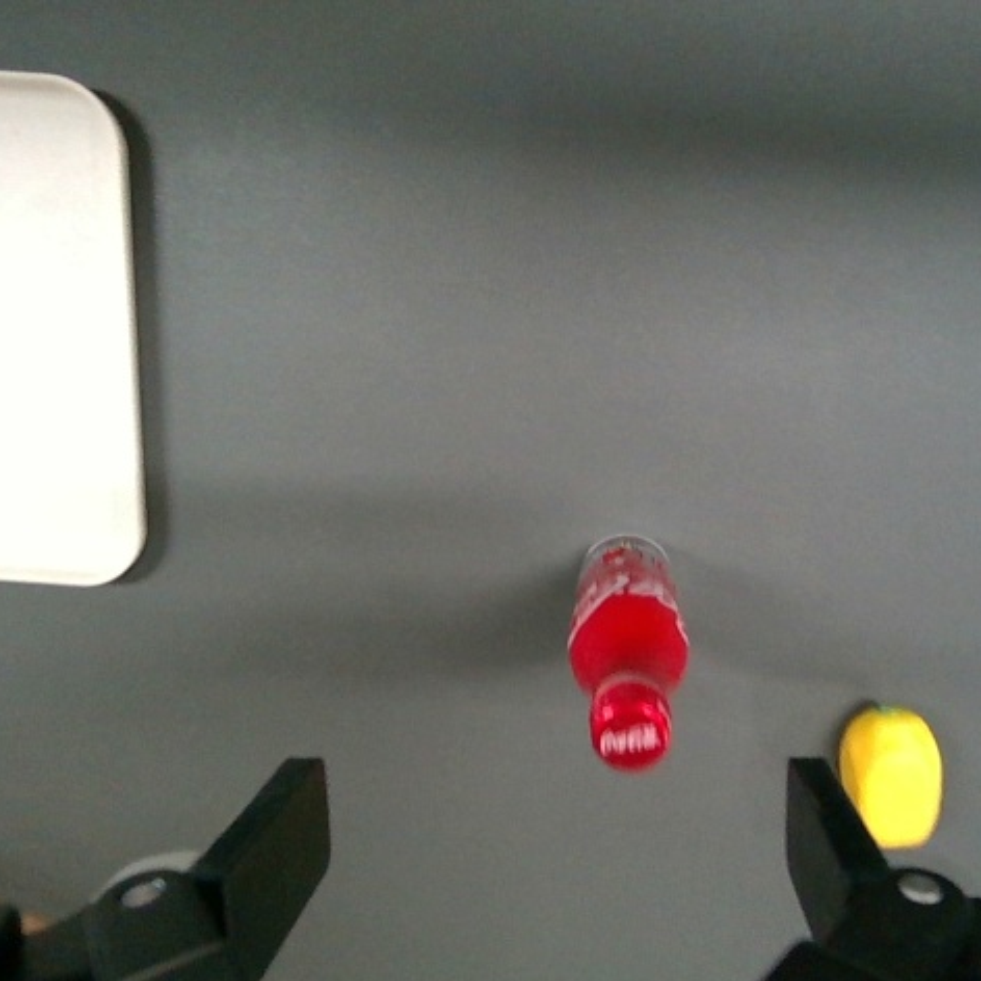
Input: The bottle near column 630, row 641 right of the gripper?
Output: yes
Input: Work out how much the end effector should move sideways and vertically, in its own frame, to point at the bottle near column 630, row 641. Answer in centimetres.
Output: right: 2.2 cm, down: 2.1 cm
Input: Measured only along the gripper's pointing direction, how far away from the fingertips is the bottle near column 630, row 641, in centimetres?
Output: 15.2 cm
